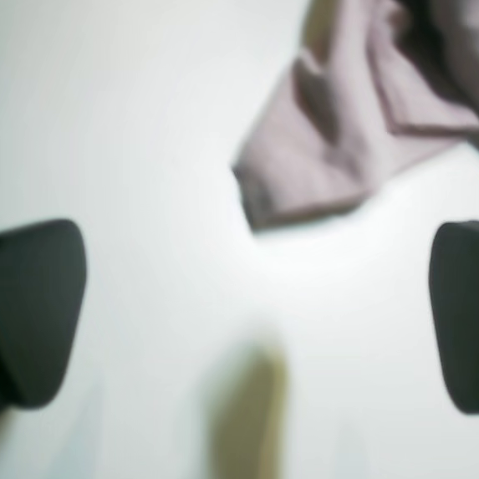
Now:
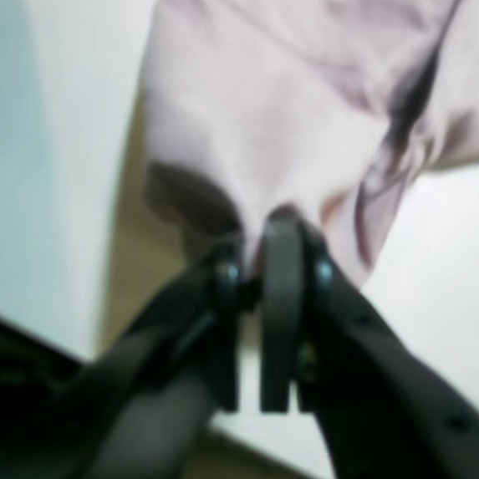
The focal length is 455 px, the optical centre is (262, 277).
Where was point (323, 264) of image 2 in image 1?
moved
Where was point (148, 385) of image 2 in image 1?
on the gripper
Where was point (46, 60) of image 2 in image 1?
out of view
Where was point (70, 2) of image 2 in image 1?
out of view
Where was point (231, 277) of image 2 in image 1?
moved
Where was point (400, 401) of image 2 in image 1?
on the gripper
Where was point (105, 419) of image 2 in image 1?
on the gripper
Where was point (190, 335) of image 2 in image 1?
on the gripper
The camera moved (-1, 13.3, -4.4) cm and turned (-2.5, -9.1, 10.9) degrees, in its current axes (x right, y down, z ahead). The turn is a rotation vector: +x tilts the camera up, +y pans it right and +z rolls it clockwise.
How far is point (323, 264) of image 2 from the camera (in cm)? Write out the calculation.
Match in image 1: it moved, so can't triangulate
Depth by eye ≈ 10.0 cm
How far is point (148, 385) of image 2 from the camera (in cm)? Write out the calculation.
Match in image 1: it moves with the camera, so can't triangulate
Depth by eye ≈ 7.2 cm
